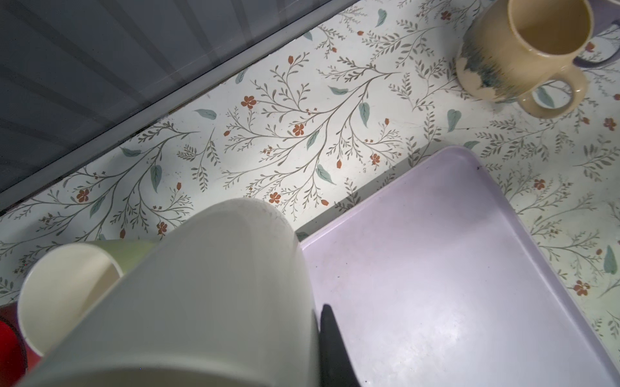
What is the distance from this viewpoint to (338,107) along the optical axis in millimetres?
292

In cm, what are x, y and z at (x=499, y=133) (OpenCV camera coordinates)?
(25.1, -7.4, 28.9)

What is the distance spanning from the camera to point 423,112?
29.2 centimetres

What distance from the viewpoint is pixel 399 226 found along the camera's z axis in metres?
0.27

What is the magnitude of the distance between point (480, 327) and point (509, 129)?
240mm

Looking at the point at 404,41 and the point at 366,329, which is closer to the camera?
the point at 366,329

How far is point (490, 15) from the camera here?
22.3cm

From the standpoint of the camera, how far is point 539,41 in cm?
25.2

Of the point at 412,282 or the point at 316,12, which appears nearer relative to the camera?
the point at 412,282

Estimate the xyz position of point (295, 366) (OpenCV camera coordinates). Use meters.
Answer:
(-0.004, 0.047, 0.064)

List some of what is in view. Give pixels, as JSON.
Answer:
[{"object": "mug", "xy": [200, 302]}]

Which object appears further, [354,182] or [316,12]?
[316,12]

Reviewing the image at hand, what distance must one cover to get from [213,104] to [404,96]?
25.6 cm

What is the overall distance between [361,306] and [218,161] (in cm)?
24.6

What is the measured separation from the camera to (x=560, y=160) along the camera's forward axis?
28.5 centimetres

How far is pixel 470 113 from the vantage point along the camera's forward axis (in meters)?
0.29

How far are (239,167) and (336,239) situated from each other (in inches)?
5.94

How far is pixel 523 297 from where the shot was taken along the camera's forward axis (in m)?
0.26
